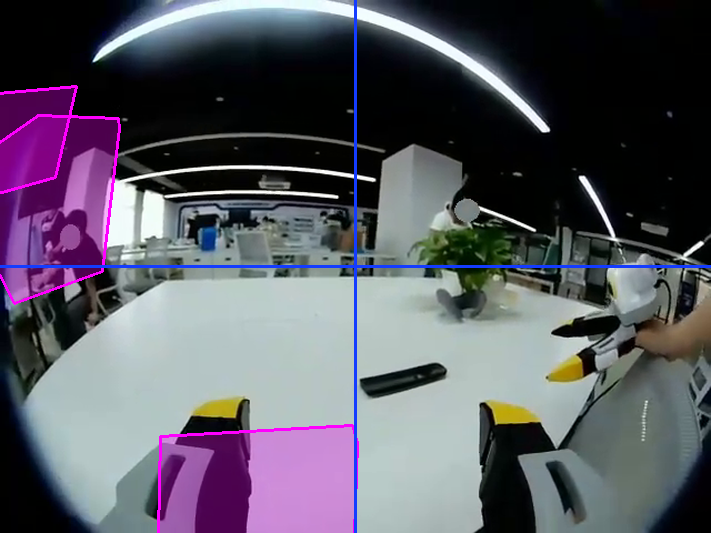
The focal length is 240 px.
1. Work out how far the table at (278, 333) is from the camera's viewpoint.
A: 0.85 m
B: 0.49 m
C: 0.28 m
B
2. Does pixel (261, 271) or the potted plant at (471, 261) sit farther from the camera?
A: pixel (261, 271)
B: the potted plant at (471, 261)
A
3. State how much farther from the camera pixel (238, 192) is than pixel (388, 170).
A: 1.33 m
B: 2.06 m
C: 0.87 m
C
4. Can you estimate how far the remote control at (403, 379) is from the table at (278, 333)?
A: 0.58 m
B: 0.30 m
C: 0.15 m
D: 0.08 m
B
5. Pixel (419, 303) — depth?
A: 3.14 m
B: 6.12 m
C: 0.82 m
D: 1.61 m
C
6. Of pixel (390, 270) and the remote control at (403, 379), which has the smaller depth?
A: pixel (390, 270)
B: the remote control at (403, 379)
B
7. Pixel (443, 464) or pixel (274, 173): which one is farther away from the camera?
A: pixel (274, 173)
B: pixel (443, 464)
A
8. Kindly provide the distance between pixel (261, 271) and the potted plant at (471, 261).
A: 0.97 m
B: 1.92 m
B
